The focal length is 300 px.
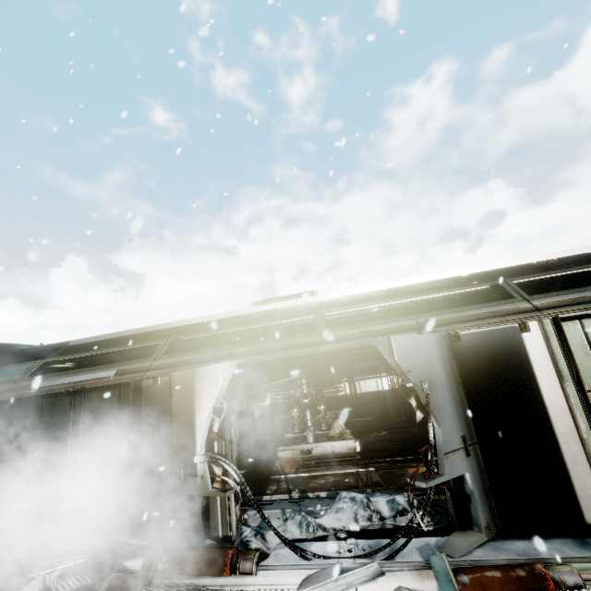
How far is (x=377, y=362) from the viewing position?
498 inches

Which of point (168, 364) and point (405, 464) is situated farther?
point (405, 464)

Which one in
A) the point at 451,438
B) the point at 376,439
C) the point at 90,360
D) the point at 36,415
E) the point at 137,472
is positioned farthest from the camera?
the point at 90,360

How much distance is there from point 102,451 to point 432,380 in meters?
5.79

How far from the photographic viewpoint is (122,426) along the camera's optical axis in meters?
5.39

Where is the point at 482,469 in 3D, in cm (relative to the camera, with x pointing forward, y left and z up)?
(412, -261, -243)

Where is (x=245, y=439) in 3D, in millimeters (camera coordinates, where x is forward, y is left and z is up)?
(13328, 2270, -6477)

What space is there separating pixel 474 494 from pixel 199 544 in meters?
4.04

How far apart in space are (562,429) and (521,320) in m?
1.58

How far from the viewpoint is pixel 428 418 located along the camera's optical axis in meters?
3.89

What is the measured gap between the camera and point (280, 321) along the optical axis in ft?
22.5

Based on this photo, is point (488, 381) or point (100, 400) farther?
point (100, 400)

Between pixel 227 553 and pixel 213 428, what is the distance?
5.33 ft

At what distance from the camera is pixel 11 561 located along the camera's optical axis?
496 cm

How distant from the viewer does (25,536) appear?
17.3 ft

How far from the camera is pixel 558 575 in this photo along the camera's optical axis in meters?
3.09

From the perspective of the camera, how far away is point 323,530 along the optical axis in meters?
4.52

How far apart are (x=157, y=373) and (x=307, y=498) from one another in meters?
4.64

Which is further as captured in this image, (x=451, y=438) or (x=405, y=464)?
(x=405, y=464)

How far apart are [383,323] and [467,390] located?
1663 millimetres

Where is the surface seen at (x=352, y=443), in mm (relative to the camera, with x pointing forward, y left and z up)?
(10383, -1995, -5208)

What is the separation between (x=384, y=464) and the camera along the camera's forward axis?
867 centimetres

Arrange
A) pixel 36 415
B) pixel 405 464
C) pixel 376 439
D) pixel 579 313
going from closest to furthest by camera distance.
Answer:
pixel 579 313 → pixel 36 415 → pixel 405 464 → pixel 376 439
